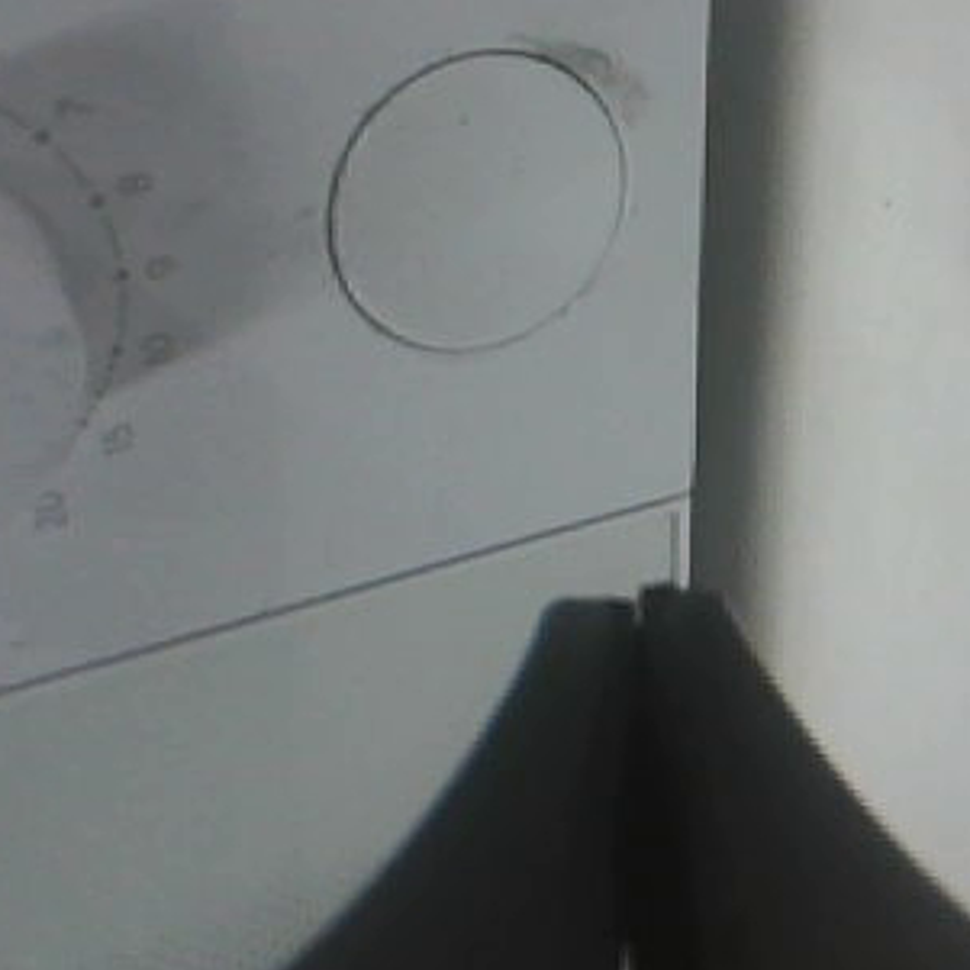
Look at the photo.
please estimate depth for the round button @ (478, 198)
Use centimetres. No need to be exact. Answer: Roughly 18 centimetres.
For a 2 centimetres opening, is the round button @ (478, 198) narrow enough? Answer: No
